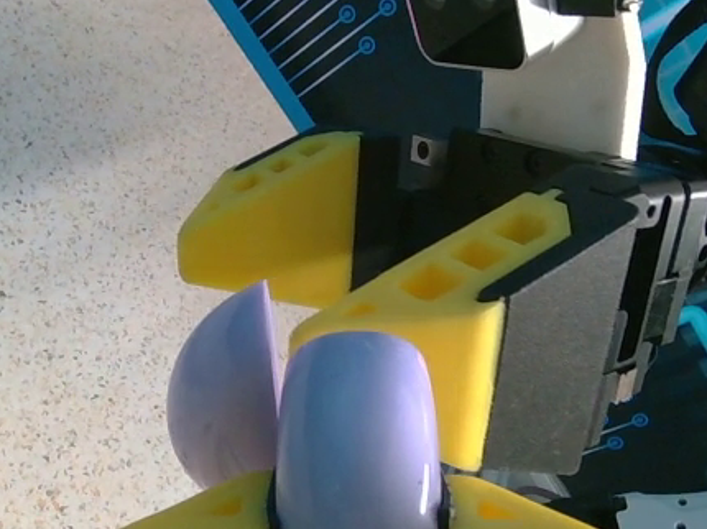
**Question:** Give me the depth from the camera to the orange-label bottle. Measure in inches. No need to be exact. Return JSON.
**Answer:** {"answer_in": null}

